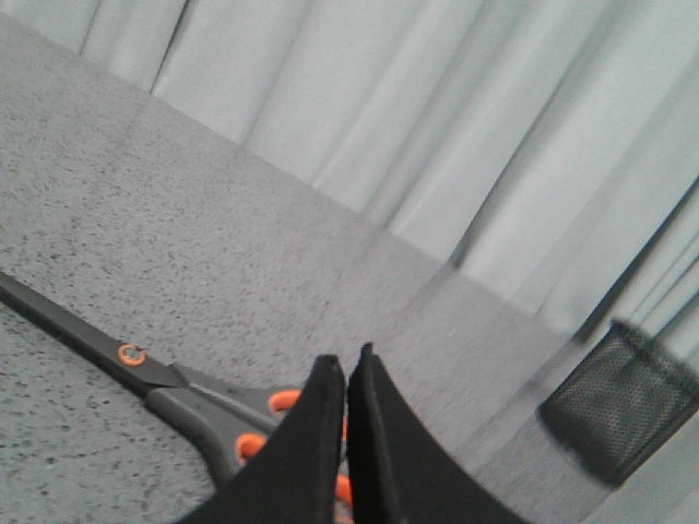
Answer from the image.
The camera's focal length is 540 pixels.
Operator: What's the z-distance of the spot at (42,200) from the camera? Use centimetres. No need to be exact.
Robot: The camera is 29 centimetres from the spot at (42,200).
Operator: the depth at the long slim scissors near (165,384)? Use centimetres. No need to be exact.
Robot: About 22 centimetres.
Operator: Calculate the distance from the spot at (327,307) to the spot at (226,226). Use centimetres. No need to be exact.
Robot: I'd say 10 centimetres.
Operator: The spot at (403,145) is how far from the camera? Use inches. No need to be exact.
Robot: The camera is 24 inches from the spot at (403,145).
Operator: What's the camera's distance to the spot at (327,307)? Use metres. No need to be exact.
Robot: Depth: 0.38 metres.
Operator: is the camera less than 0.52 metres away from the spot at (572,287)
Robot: no
